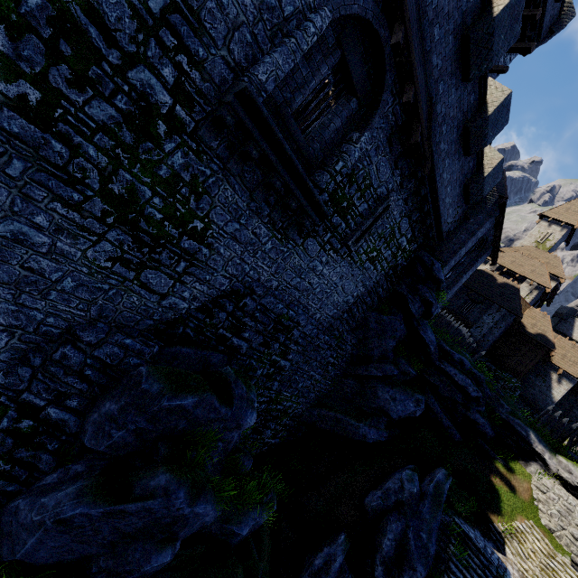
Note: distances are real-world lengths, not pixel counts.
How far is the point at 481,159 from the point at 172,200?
42.3ft

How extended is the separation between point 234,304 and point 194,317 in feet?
4.09

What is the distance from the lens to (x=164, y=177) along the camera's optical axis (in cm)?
609

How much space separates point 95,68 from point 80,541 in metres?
8.88

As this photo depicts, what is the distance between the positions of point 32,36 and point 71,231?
117 inches

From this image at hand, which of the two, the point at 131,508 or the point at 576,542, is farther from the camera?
the point at 576,542

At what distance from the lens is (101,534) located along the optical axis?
6027 millimetres

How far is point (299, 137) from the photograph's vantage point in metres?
7.67

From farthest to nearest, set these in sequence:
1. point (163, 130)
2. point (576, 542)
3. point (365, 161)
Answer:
point (576, 542), point (365, 161), point (163, 130)

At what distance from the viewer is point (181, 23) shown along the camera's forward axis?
4.91m

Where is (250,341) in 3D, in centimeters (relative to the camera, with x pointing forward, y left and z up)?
(1005, 133, -184)

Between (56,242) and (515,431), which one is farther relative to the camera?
(515,431)

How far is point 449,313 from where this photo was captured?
26312mm

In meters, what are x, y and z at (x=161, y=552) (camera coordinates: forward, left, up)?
(6.46, 2.86, -5.88)

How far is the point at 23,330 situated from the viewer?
20.3ft

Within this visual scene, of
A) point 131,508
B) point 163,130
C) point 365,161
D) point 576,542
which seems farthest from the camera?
point 576,542

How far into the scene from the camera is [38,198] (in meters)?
5.11

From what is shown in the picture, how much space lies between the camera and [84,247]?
5961 mm

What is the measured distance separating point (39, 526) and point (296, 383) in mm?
9503

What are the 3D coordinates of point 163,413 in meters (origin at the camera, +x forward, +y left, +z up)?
(6.66, 2.88, -2.86)

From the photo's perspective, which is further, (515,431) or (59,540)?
(515,431)

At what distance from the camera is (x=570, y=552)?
52.3 feet

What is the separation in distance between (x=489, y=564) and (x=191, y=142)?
19381 mm
